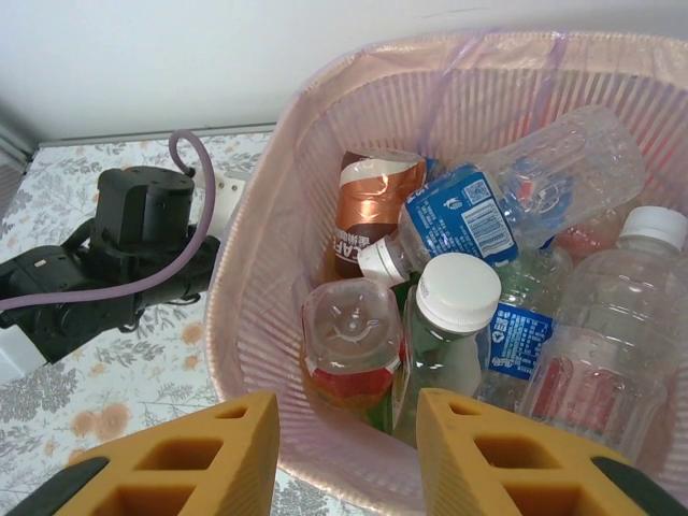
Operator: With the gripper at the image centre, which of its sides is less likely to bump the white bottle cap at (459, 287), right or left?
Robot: Left
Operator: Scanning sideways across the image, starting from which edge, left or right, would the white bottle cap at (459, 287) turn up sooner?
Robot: Right
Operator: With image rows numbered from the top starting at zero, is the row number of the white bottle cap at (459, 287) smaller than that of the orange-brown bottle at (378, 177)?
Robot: No
